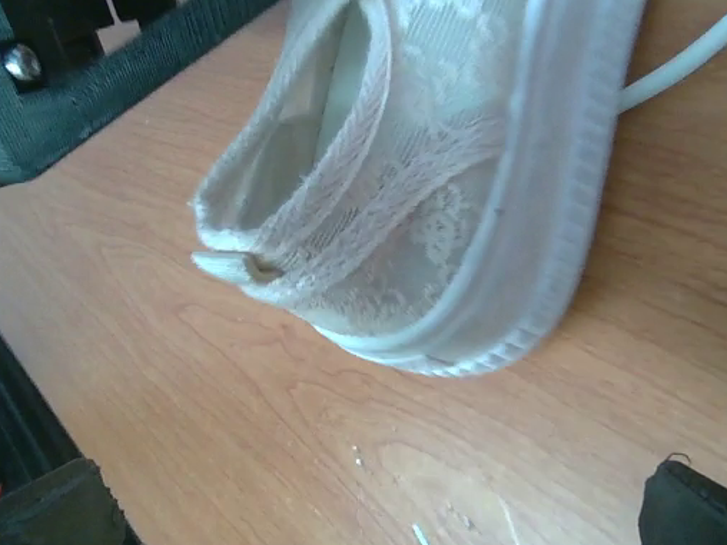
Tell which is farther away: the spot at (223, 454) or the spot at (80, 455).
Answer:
spot at (80, 455)
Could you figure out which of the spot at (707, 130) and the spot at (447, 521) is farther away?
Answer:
spot at (447, 521)
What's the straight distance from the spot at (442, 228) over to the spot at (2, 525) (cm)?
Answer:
9.3
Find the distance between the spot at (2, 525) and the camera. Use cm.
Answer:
6.5
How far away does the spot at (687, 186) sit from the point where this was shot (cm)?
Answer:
14.1
